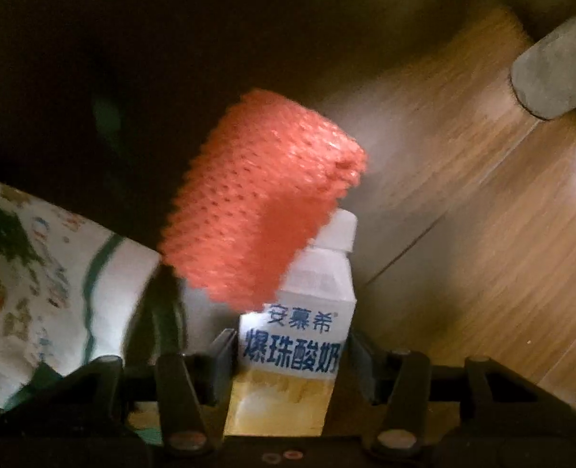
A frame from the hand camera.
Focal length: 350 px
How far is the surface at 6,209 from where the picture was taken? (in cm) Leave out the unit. 15.5
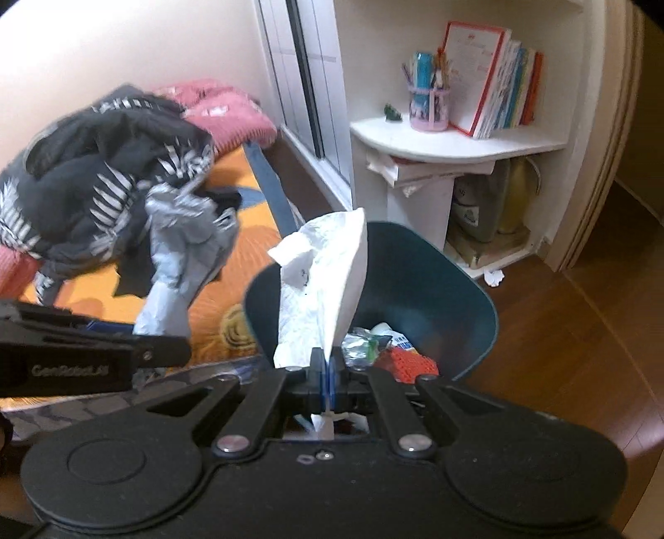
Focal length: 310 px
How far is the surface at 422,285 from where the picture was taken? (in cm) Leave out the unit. 39.6
